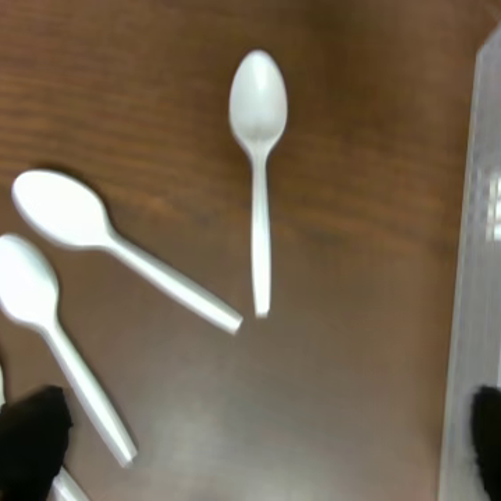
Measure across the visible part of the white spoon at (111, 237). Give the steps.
Actual span ~ 15.3 cm
Endpoints: (14, 182), (222, 300)
Apparent span = sqrt((222 - 14)**2 + (300 - 182)**2) = 239 px
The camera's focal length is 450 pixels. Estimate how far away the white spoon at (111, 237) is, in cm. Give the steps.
Depth = focal length * actual span / apparent span = 450 * 15.3 / 239 = 28.8 cm
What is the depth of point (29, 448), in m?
0.080
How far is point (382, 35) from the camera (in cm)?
31.0
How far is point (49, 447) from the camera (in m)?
0.088
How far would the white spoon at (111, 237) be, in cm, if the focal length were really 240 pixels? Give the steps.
Depth = focal length * actual span / apparent span = 240 * 15.3 / 239 = 15.4 cm
